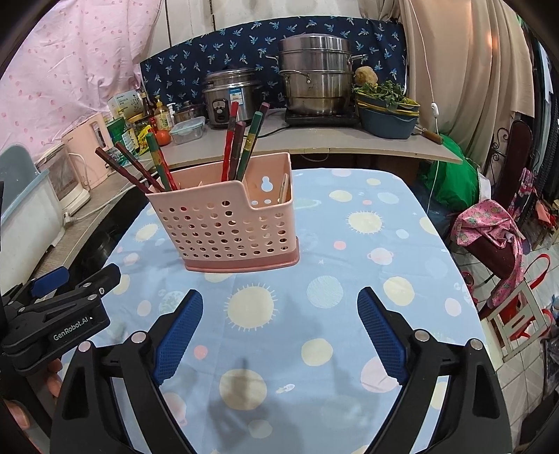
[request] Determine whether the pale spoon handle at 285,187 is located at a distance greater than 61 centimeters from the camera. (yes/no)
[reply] no
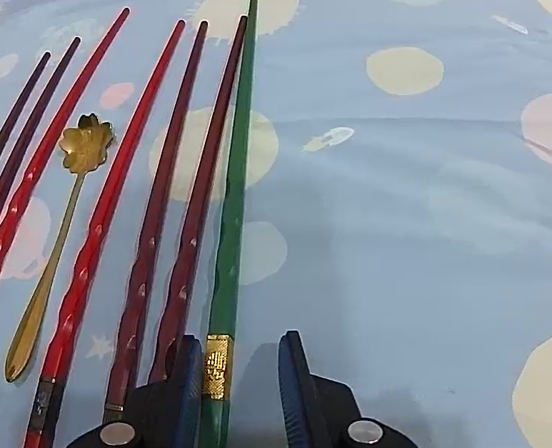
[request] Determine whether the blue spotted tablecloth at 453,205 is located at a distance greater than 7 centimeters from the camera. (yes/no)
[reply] yes
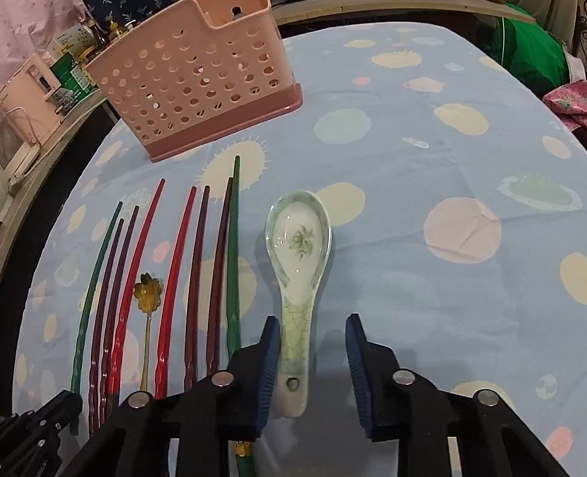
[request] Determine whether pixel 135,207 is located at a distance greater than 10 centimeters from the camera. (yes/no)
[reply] yes
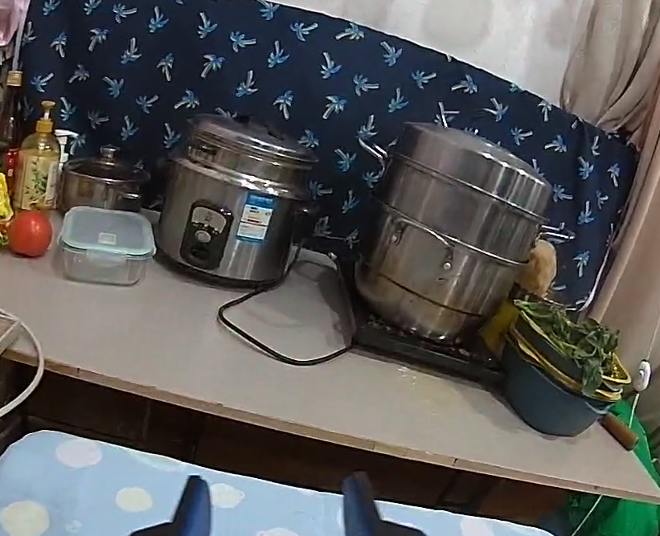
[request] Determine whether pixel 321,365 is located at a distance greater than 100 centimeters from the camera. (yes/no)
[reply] no
